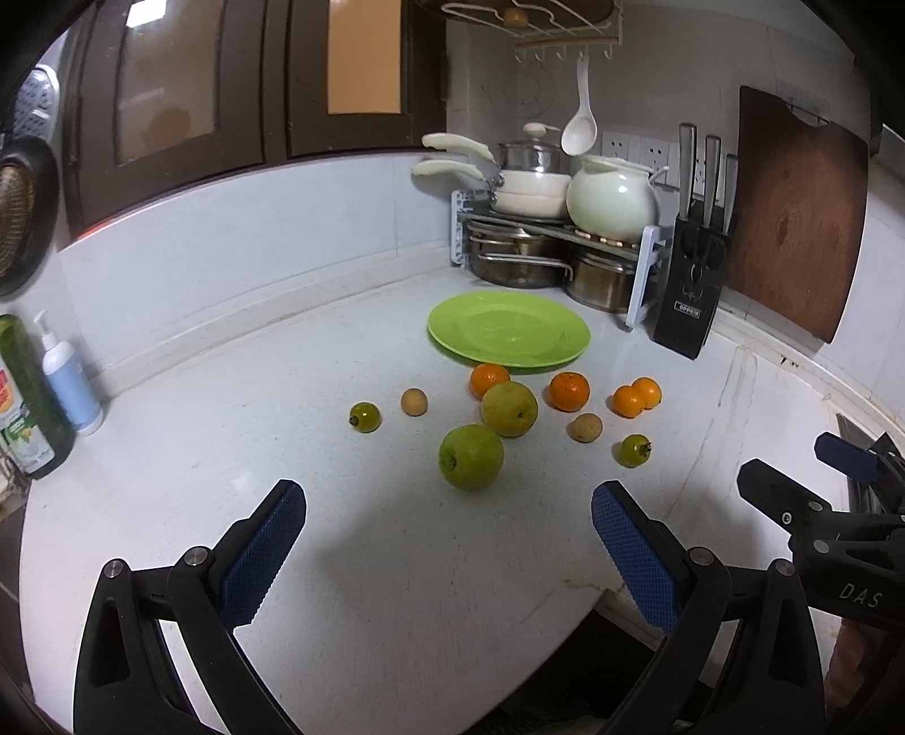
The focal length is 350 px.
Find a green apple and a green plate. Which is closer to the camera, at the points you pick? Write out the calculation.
Green apple: at (469, 458), depth ≈ 24.4 cm
Green plate: at (504, 328), depth ≈ 47.9 cm
Compare the depths: 24.4 < 47.9
Answer: green apple
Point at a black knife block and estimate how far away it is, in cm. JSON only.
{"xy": [699, 264], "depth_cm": 36.4}
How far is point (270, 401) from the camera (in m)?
0.353
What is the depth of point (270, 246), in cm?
46.6
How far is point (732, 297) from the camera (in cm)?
47.0
